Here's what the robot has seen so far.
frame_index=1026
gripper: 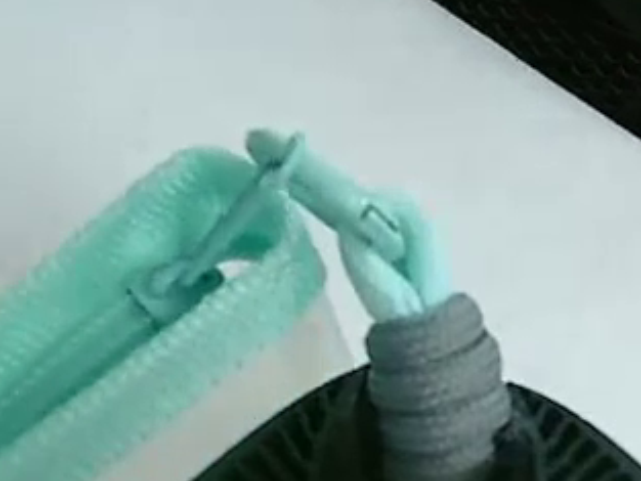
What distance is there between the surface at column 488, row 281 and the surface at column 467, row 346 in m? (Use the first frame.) 0.287m
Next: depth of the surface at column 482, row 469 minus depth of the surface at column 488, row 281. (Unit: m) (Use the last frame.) -0.281m
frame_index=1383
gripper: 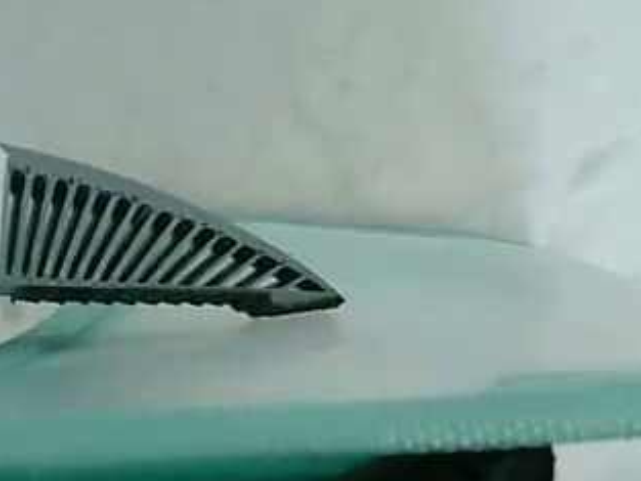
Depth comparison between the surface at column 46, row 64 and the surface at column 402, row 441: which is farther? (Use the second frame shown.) the surface at column 46, row 64
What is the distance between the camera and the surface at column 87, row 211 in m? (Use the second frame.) 0.159m
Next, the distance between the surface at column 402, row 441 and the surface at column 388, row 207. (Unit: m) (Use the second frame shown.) 0.169m
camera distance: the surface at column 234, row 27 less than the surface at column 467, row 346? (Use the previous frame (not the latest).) no
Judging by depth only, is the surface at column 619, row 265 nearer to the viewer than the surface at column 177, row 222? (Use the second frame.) no
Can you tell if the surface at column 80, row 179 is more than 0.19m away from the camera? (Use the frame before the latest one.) yes
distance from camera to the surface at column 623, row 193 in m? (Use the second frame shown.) 0.276m
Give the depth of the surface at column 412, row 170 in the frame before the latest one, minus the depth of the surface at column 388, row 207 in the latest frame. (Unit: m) 0.150m
